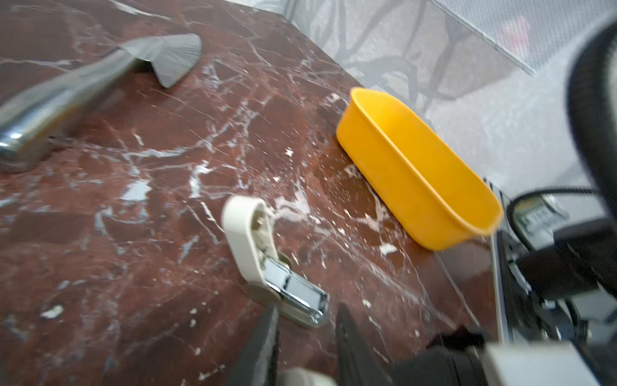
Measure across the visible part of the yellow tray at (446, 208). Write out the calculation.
Physical size ≈ 20.9 cm
Opposite edges: (348, 106), (473, 236)
Size in pixels = √((473 − 348)² + (236 − 106)²) = 180 px
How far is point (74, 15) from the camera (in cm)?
24.2
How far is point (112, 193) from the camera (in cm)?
15.4
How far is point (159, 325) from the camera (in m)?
0.125
